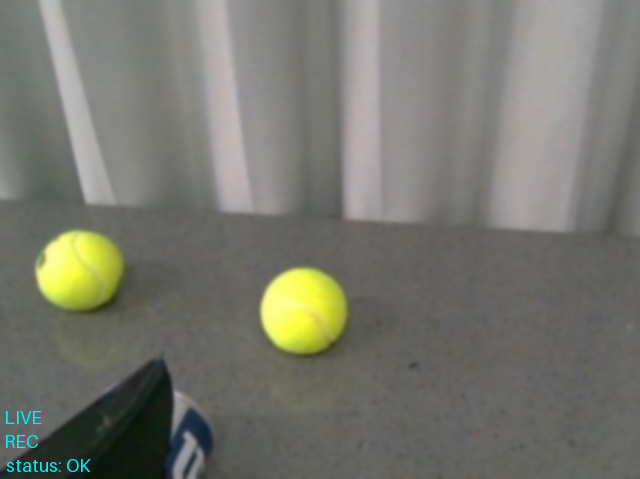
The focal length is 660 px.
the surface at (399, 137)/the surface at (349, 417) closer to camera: The surface at (349, 417)
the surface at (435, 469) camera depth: 43 centimeters
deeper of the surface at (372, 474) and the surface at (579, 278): The surface at (579, 278)
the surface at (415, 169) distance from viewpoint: 68 centimeters
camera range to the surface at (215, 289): 62 centimeters
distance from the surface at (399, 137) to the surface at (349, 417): 31 centimeters
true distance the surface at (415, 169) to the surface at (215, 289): 24 centimeters
